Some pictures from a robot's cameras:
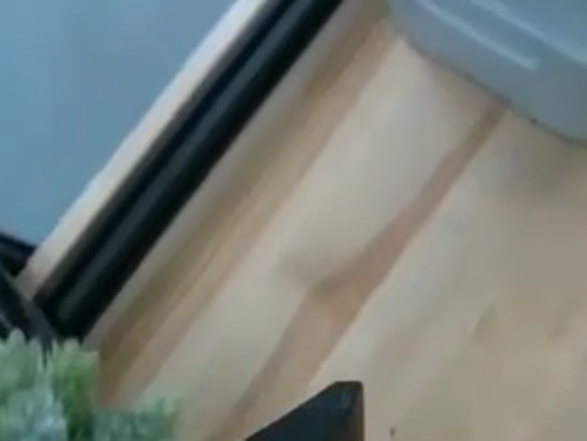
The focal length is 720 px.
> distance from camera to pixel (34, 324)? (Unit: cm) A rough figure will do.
32
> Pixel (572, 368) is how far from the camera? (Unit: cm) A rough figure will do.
27
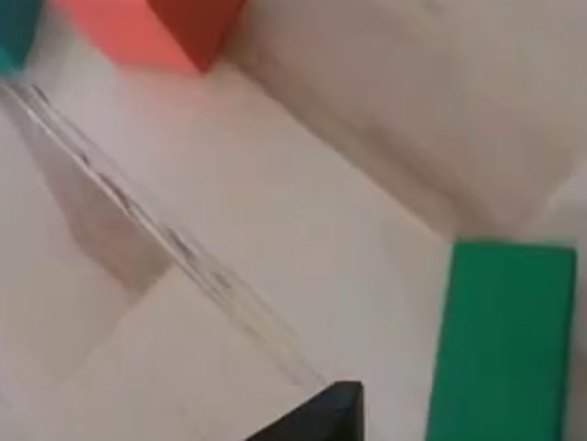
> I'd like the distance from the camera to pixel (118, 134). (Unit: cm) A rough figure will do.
20
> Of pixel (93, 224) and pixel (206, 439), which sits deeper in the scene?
pixel (93, 224)
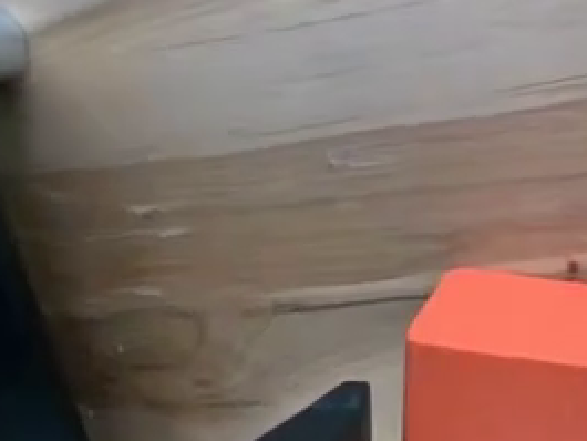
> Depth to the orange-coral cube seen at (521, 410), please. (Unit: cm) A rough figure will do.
9
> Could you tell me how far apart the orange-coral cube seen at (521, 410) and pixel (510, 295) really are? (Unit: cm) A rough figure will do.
2
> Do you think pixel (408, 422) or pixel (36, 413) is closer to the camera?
pixel (408, 422)
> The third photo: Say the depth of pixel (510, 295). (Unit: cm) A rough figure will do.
10
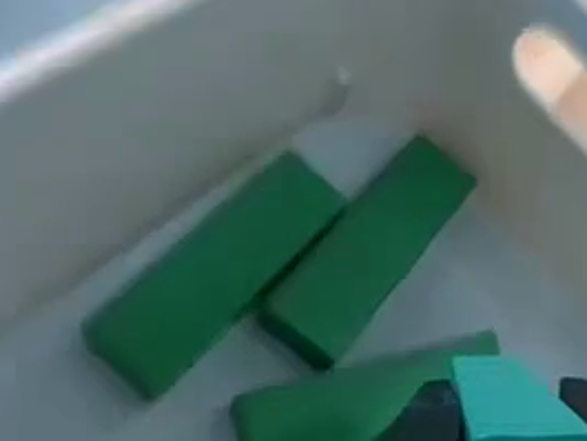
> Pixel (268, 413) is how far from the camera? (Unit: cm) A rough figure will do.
18
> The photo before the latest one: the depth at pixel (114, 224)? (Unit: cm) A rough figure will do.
15
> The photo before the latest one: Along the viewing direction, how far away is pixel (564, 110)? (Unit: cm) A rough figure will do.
10
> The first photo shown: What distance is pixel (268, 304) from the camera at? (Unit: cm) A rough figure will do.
31
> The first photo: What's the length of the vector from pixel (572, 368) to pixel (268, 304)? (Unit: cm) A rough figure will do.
13
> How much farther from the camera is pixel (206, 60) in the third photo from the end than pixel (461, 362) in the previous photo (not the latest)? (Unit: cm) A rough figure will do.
10
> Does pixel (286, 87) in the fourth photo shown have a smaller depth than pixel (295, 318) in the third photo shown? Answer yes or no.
No.
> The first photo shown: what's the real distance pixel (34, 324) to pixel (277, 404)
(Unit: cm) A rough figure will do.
11
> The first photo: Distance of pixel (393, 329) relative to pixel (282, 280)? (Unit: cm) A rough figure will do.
5
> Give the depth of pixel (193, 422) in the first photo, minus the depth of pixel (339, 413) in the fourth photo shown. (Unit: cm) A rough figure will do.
13
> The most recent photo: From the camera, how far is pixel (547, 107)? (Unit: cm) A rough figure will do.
19
